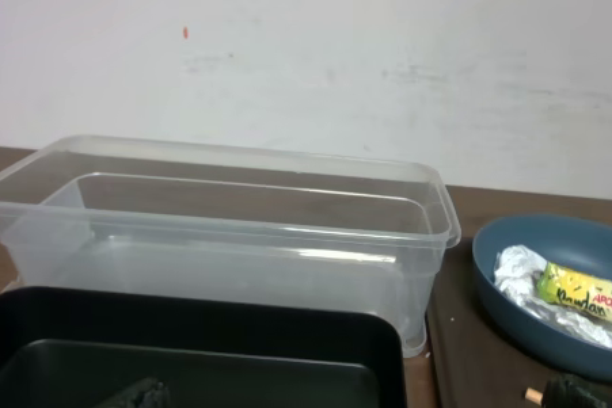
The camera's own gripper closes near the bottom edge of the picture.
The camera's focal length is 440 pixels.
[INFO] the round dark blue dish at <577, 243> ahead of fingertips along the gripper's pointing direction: 12.9 in
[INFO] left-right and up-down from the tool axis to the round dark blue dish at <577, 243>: 8.8 in right and 4.7 in down
